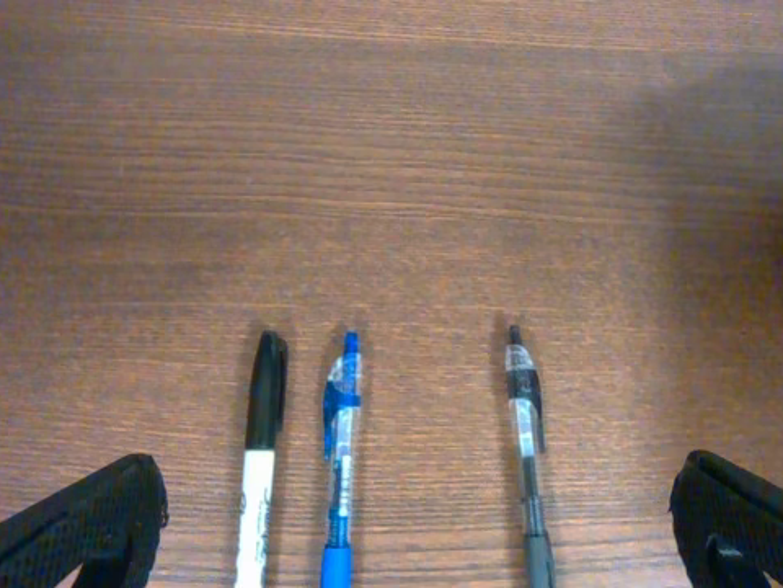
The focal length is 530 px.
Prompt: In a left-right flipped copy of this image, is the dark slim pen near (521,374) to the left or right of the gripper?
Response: left

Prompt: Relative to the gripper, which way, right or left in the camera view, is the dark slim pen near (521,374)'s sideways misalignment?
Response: right

